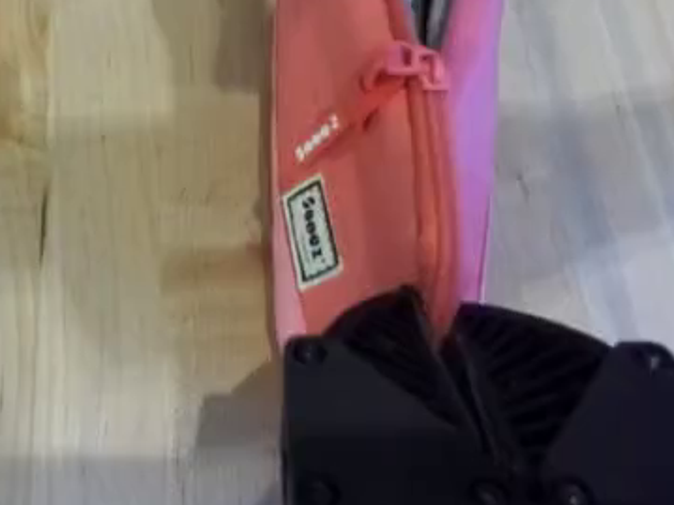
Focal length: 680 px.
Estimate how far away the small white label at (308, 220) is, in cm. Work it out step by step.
Real size ≈ 3.3 cm
Edges: (301, 183), (321, 281)
Apparent size = √((321 − 301)² + (281 − 183)²) = 100 px
Depth = focal length × real size / apparent size = 680 × 3.3 / 100 = 22.4 cm
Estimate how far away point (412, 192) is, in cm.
19.6
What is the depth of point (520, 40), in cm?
35.2
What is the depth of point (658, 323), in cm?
30.3
